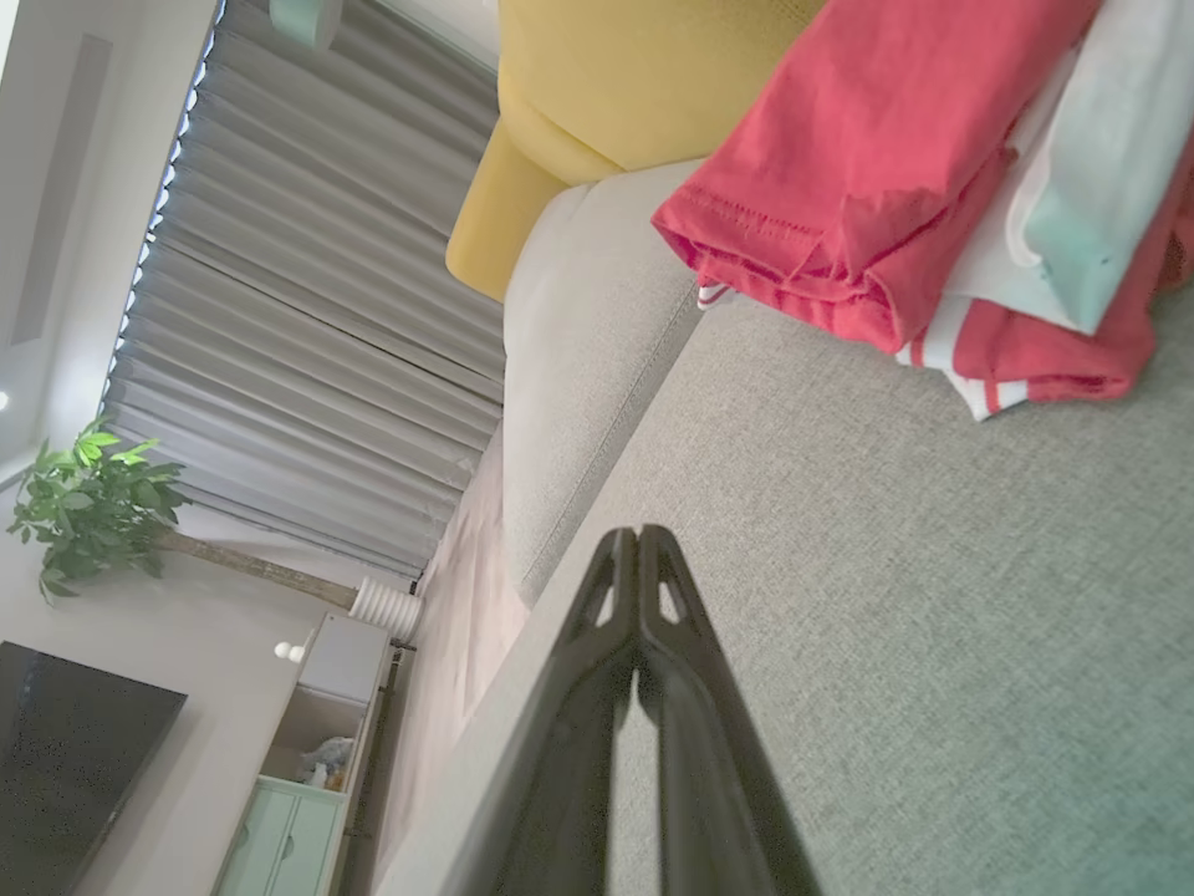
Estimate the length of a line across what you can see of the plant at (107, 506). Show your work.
True size ≈ 70.5 cm
Endpoints: (42, 543), (181, 466)
Size in pixels = √((181 - 42)² + (543 - 466)²) = 159 px
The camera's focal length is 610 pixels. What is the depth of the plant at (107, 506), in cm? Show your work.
Distance from the camera = focal length · true size / size in pixels = 610 · 70.5 / 159 = 270.5 cm
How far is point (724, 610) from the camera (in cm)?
22.4
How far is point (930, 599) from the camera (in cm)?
15.5
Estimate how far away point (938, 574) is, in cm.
15.6
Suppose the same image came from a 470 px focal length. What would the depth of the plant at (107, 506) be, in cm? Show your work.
Distance from the camera = focal length · true size / size in pixels = 470 · 70.5 / 159 = 208.4 cm
